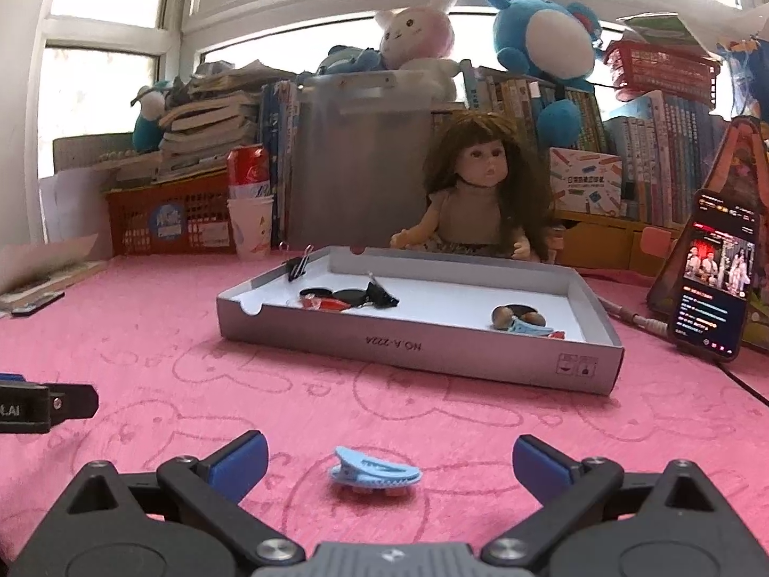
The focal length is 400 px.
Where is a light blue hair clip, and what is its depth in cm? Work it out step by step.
Location: (373, 471)
Edges: (336, 464), (413, 486)
Apparent size = √((413 - 336)² + (486 - 464)²) = 80 px
Real size ≈ 3.4 cm
Depth = focal length × real size / apparent size = 400 × 3.4 / 80 = 17.0 cm
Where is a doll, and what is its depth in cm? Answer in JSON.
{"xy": [479, 208], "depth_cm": 49.6}
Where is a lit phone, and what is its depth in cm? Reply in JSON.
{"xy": [715, 277], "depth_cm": 28.6}
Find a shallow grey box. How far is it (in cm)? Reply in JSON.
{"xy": [596, 315], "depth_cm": 30.6}
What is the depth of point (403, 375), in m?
0.264
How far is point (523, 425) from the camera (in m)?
0.213
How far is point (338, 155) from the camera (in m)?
0.599
